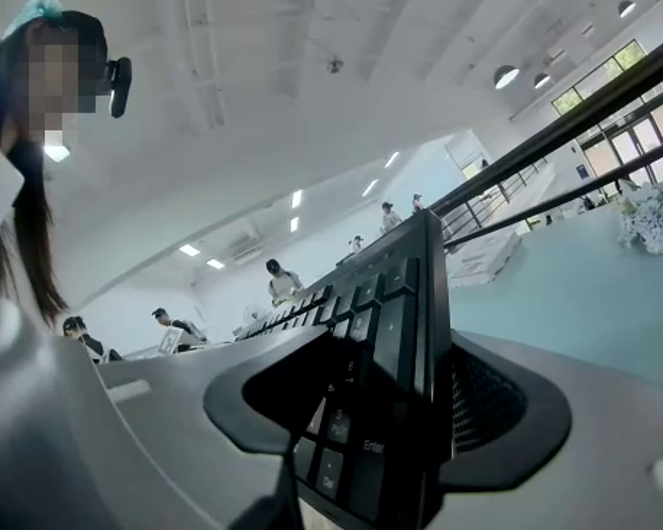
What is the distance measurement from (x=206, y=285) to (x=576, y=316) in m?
6.948

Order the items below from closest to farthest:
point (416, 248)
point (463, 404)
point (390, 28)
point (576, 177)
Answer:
point (463, 404)
point (416, 248)
point (390, 28)
point (576, 177)

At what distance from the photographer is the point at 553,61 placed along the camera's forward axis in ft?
6.051

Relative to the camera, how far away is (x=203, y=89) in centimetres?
188.5

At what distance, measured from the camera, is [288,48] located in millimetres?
1841

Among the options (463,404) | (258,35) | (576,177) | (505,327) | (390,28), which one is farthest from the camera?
(576,177)

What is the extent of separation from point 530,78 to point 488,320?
21.498ft

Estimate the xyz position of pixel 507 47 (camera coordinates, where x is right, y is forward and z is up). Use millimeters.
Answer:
(3335, 2054, 4310)

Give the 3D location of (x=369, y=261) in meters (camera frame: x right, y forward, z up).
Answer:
(0.023, 0.134, 0.002)

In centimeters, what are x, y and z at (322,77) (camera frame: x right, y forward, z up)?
(-26.5, 242.8, 260.3)

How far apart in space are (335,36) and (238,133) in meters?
1.806

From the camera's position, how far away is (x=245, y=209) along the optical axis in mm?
2738

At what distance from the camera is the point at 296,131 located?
274.3cm

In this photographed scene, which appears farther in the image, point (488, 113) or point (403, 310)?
point (488, 113)

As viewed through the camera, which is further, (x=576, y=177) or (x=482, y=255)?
(x=576, y=177)

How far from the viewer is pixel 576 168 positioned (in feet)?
10.281

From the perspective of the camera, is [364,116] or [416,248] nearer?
[416,248]

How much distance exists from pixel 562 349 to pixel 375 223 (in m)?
6.211

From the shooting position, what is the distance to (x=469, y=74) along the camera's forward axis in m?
2.771

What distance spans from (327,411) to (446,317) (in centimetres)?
7.2

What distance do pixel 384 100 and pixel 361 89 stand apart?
44.9 centimetres

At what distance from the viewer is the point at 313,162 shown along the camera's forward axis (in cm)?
288.0

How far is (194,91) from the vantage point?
6.118 feet
